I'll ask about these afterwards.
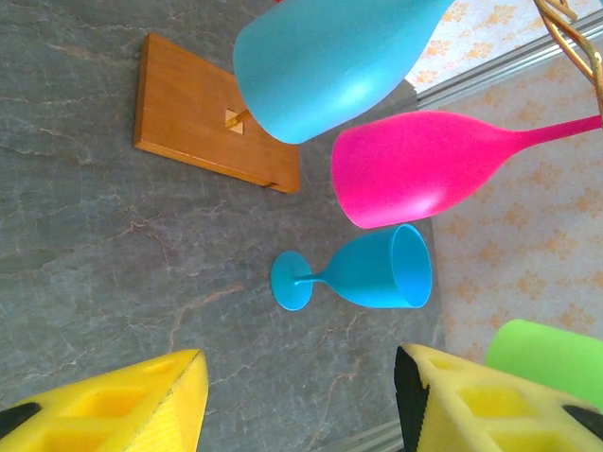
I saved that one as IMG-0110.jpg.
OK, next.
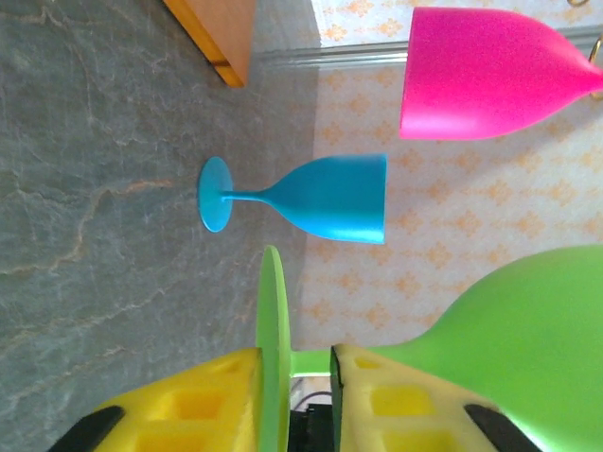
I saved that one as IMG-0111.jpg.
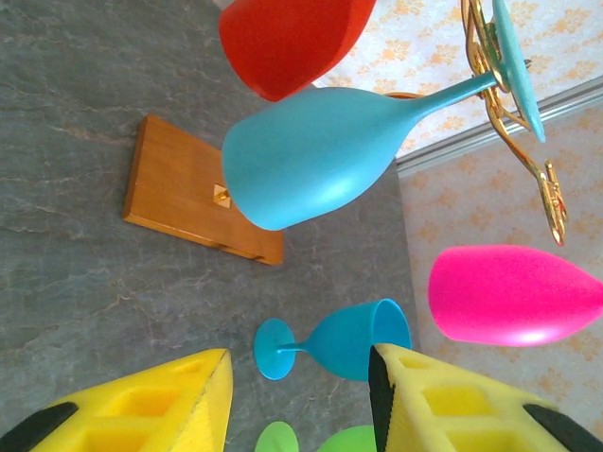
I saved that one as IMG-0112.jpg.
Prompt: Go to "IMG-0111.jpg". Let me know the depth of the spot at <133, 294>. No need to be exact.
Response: Close to 25 centimeters.

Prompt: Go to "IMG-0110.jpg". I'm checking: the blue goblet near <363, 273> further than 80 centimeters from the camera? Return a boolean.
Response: False

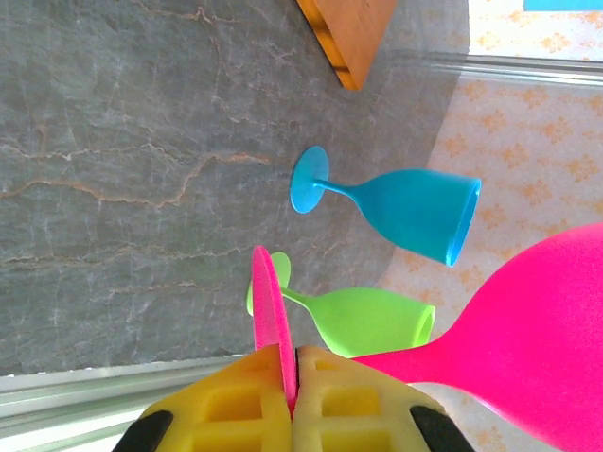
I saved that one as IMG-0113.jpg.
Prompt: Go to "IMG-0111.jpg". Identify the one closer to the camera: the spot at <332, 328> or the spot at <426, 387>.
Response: I'd say the spot at <426, 387>.

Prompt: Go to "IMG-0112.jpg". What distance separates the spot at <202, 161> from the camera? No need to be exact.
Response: Its depth is about 44 centimeters.

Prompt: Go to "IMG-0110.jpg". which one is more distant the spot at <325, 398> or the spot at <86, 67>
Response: The spot at <325, 398> is the more distant one.

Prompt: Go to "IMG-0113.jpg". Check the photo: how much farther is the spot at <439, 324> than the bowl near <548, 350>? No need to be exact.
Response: It's 69 centimeters farther away.

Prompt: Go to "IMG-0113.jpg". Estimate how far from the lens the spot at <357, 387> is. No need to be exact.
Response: It's roughly 7 centimeters from the lens.

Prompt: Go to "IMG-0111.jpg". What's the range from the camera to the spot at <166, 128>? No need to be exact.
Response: Looks like 29 centimeters.

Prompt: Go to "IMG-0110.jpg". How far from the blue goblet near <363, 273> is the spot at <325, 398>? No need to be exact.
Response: My estimate is 22 centimeters.

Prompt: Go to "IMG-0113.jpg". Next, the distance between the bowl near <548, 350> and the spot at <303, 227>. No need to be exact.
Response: It's about 34 centimeters.

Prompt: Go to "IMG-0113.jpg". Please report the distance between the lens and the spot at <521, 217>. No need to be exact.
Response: 78 centimeters or so.

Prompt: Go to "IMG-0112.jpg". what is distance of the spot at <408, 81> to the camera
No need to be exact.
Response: The spot at <408, 81> sits about 75 centimeters away.

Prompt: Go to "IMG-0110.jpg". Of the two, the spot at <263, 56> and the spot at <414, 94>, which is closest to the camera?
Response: The spot at <263, 56> sits closer.

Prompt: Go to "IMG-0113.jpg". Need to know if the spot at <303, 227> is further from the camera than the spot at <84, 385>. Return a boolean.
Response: True

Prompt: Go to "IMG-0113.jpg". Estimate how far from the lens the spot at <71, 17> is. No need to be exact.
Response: Approximately 18 centimeters.

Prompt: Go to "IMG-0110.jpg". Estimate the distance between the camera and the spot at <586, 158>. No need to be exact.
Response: That's 71 centimeters.

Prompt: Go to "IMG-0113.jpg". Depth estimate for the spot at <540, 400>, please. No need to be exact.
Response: About 10 centimeters from the camera.

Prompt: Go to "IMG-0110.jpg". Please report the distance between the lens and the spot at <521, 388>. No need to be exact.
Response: About 7 centimeters from the camera.

